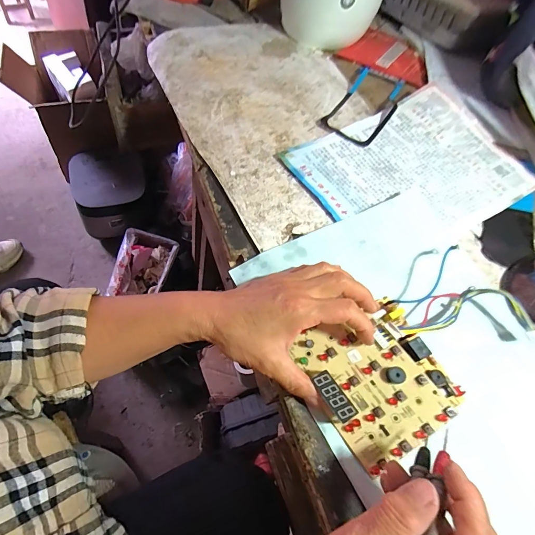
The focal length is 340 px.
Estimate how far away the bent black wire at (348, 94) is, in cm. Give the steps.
Endpoints: (401, 80), (352, 143)
True span ≈ 12.1 cm
Apparent span = sqrt((401 - 352)^2 + (143 - 80)^2) = 80 px
Distance from the camera = focal length * true span / apparent span = 340 * 12.1 / 80 = 51.4 cm
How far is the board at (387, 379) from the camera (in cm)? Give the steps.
Endpoints: (311, 329), (401, 458)
True span ≈ 13.8 cm
Apparent span = sqrt((401 - 311)^2 + (458 - 329)^2) = 157 px
Distance from the camera = focal length * true span / apparent span = 340 * 13.8 / 157 = 29.9 cm
